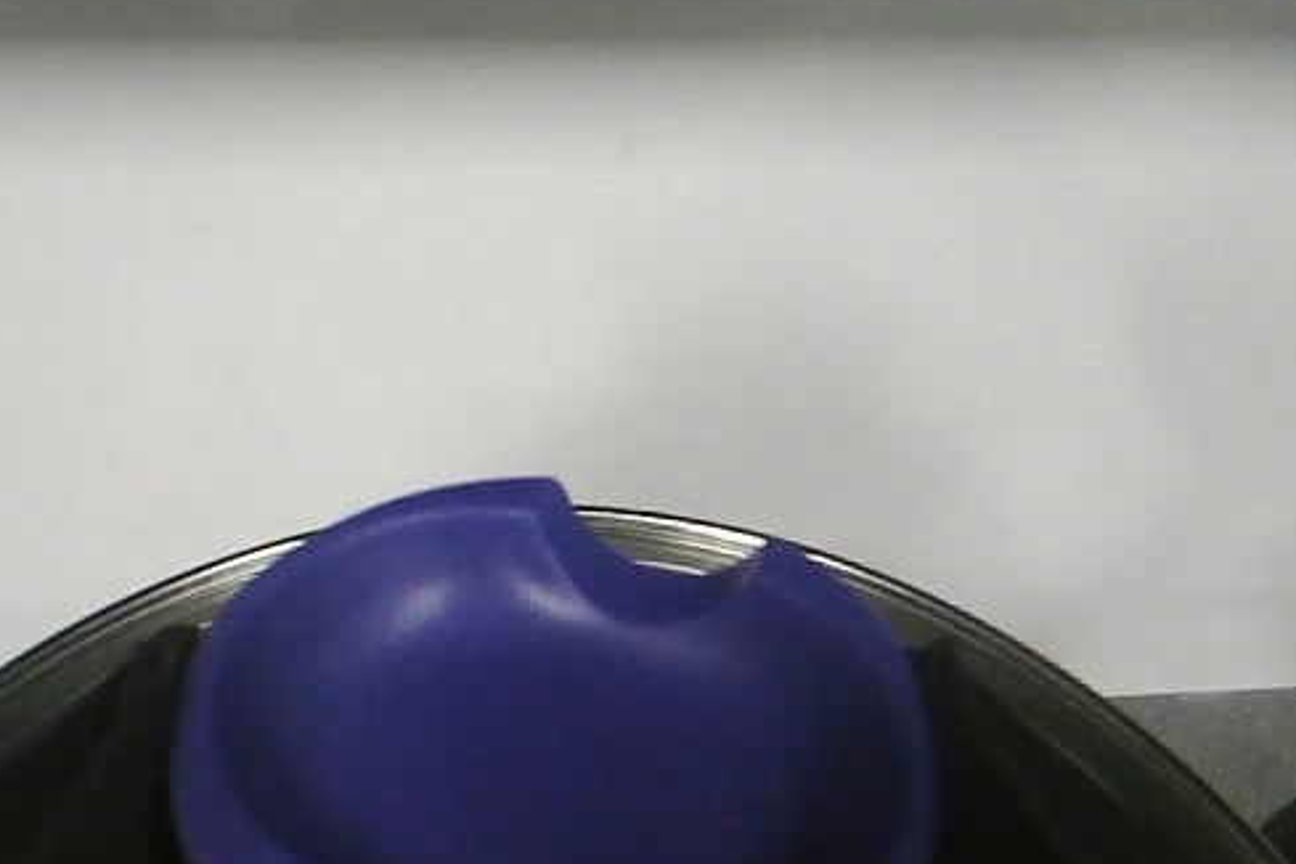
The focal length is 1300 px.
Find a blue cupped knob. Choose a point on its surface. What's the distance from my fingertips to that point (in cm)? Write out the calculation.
Where the fingertips would meet: pixel (548, 727), depth ≈ 11.6 cm
Blue cupped knob: pixel (518, 785), depth ≈ 10.6 cm
Ahead = object depth − fingertip depth = 10.6 − 11.6 = -1.0 cm
Right of the fingertips ≈ -0.2 cm
Down from the fingertips ≈ 0.2 cm
Distance = √(ahead² + right² + down²) = √((-1.0)² + (-0.2)² + 0.2²) = 1.0 cm
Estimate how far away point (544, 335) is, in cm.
42.0
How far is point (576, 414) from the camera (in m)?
0.435
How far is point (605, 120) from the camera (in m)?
0.388
